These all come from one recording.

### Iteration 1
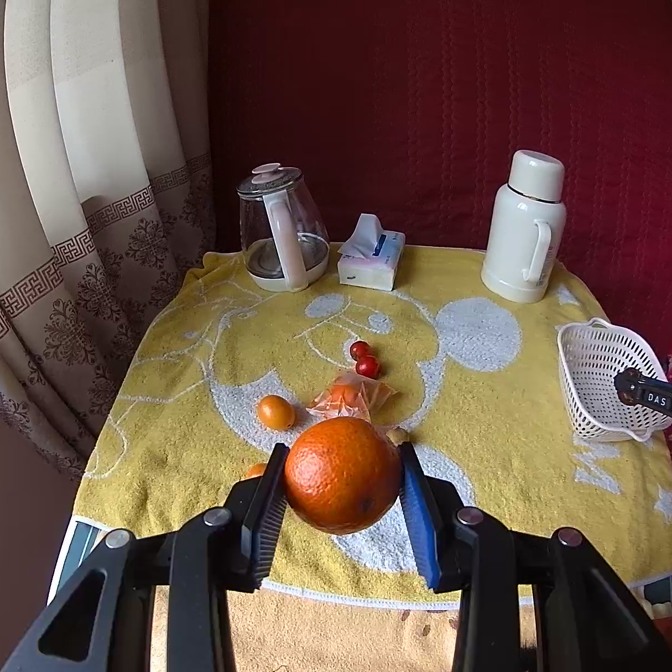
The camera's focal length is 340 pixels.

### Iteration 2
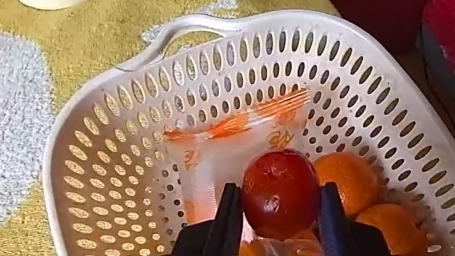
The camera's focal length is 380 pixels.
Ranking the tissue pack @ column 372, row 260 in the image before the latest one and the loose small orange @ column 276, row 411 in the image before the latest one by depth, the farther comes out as the tissue pack.
